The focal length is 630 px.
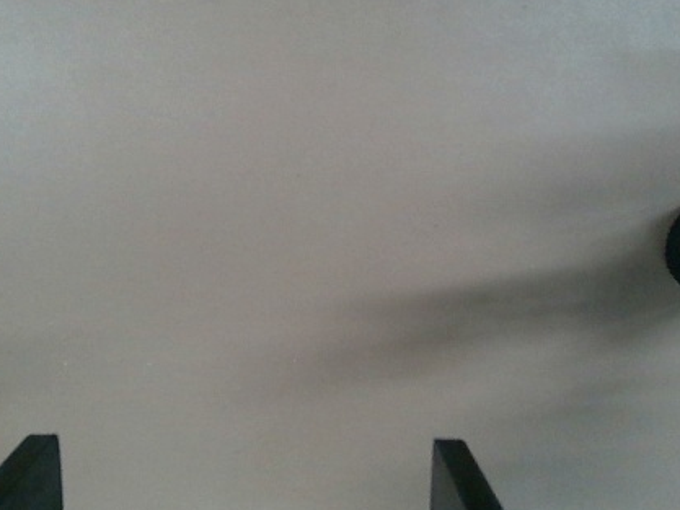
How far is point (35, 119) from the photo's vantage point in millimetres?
510

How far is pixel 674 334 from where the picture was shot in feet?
2.025

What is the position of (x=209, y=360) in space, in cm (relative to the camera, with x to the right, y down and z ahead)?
(-12.0, 9.7, 57.8)

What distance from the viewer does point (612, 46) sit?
0.546m

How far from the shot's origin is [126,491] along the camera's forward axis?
60.1cm

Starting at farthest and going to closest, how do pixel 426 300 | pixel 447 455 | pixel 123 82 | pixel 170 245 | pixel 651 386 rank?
1. pixel 651 386
2. pixel 426 300
3. pixel 170 245
4. pixel 123 82
5. pixel 447 455

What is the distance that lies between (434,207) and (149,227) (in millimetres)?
252

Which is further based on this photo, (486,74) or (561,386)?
(561,386)

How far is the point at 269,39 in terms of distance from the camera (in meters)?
0.515

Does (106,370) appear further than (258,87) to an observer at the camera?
Yes

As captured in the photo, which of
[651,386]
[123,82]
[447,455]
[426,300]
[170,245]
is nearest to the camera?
[447,455]

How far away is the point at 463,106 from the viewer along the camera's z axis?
54.6 cm

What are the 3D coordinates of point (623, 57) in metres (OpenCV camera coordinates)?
(0.243, -0.170, 0.550)

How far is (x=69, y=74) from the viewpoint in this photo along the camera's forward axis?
0.505 metres

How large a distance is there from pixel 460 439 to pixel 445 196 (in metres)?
0.236

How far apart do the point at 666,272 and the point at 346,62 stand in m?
0.351

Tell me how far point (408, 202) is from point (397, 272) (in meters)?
0.064

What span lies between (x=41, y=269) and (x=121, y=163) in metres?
0.120

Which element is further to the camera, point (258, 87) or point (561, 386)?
point (561, 386)

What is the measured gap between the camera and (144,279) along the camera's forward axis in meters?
0.553

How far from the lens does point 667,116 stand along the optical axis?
0.566 meters

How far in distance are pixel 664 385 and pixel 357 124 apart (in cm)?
38.7

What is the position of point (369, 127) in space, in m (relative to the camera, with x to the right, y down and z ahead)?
(0.024, -0.110, 0.542)
